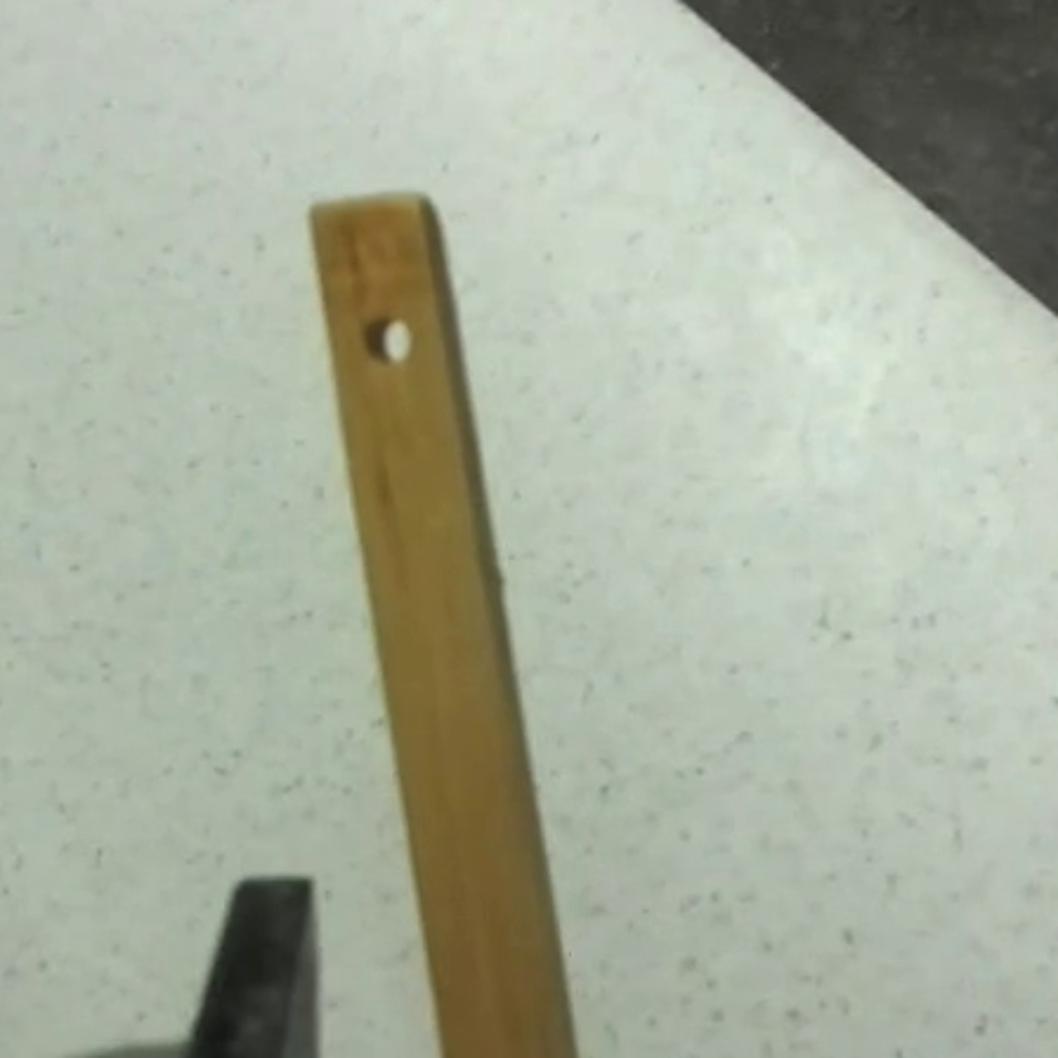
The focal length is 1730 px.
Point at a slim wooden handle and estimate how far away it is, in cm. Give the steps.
Pixel: (416, 473)
Opposite edges: (396, 756), (522, 735)
Span in the image = √((522 − 396)² + (756 − 735)²) = 128 px
True span ≈ 1.3 cm
Depth = focal length × true span / span in the image = 1730 × 1.3 / 128 = 17.6 cm
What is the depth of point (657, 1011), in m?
0.315
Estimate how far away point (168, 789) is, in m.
0.377
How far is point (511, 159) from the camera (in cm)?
40.3
